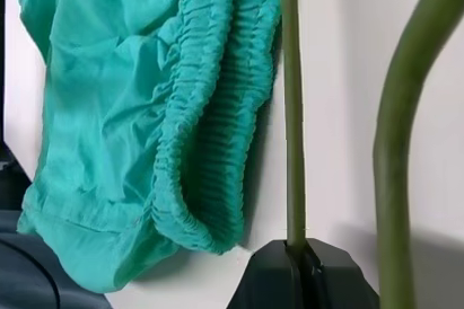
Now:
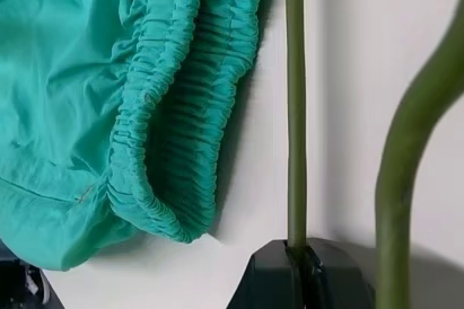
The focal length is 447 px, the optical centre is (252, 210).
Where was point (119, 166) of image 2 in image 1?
[159, 189]
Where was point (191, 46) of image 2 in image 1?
[217, 84]
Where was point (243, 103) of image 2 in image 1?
[263, 129]
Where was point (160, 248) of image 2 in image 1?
[201, 266]
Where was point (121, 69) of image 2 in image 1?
[161, 108]
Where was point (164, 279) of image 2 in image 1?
[205, 298]
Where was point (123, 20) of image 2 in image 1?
[162, 67]
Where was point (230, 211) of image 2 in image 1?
[257, 226]
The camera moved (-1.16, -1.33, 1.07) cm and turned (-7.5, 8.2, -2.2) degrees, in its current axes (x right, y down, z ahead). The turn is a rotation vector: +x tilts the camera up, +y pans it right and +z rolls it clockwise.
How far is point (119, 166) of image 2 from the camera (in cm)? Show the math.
Same point in image 1: (159, 189)
Lens distortion: small
With the camera's turn undone = (159, 189) rotated by (7.5, -8.2, 2.2) degrees = (90, 122)
Parallax in y = 122 − 166 = -44 px
Pixels from centre = 122 − 210 = -88 px
Depth = (focal length × move down − pixels from centre × move ahead) ÷ parallax = (447 × (-1.33) − (-88) × 1.07) ÷ (-44) = (-594.51 − (-94.16)) ÷ (-44) = -500.35 ÷ (-44) = 11.4 cm
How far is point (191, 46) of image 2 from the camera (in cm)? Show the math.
Same point in image 1: (217, 84)
Lens distortion: small
With the camera's turn undone = (217, 84) rotated by (7.5, -8.2, 2.2) degrees = (154, 12)
Parallax in x = 154 − 191 = -37 px
Pixels from centre = 154 − 252 = -98 px
Depth = (focal length × move right − pixels from centre × move ahead) ÷ parallax = (447 × (-1.16) − (-98) × 1.07) ÷ (-37) = (-518.52 − (-104.86)) ÷ (-37) = -413.66 ÷ (-37) = 11.2 cm
